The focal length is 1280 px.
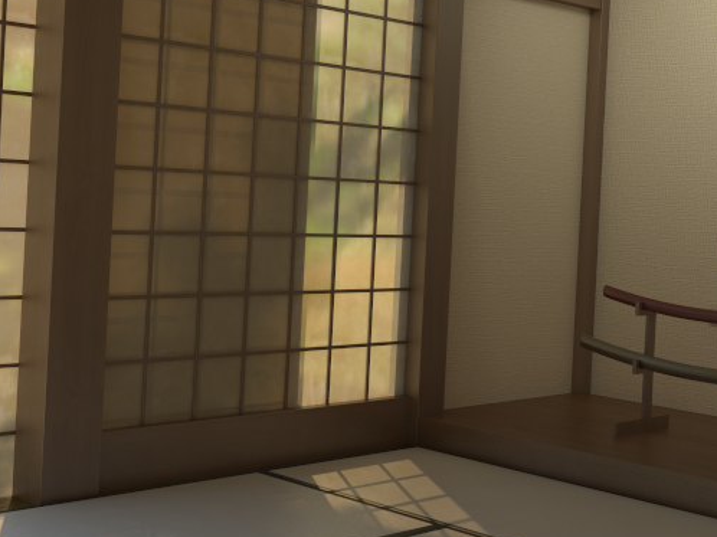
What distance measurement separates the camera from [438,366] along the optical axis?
20.1 ft

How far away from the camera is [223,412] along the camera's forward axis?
5.30m

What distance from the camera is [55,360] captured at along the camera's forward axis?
4575mm

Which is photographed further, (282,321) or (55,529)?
(282,321)

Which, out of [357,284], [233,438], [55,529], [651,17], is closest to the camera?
[55,529]

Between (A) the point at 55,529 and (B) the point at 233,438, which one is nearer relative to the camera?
(A) the point at 55,529

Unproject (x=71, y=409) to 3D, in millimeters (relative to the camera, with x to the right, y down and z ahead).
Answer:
(-1046, 512, 4641)

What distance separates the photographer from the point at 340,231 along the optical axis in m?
5.72

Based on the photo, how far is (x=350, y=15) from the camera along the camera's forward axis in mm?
5654

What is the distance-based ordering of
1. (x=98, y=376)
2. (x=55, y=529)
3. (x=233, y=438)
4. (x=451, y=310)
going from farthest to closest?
(x=451, y=310) > (x=233, y=438) > (x=98, y=376) > (x=55, y=529)

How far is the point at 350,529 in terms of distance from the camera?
4.51 meters

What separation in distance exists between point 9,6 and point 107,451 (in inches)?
66.7

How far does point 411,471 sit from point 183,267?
1.32 m

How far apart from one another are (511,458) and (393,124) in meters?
1.60

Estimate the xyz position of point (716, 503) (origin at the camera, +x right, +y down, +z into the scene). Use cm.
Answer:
(137, 90, 504)

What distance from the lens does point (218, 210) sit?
519 cm

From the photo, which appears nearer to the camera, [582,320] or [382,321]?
[382,321]

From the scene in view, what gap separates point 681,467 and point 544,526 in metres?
0.84

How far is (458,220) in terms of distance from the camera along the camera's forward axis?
6.28 m

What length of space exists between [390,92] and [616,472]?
195cm

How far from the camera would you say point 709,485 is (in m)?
5.06

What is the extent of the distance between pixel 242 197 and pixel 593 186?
8.02 feet

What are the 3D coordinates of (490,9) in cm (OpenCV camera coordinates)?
(66, -129, 634)
